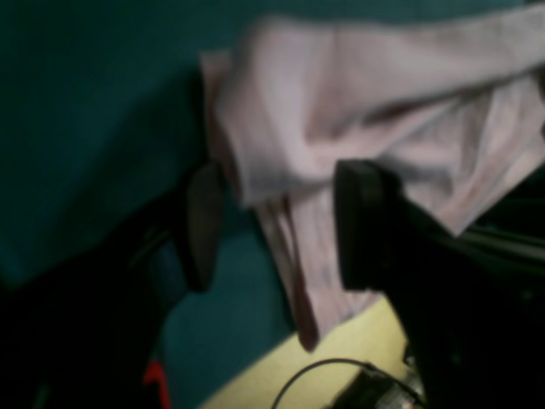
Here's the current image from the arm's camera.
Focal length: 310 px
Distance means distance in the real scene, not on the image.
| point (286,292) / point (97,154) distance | 5.0 inches |
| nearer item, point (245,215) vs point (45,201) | point (45,201) |
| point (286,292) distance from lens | 7.6 inches |
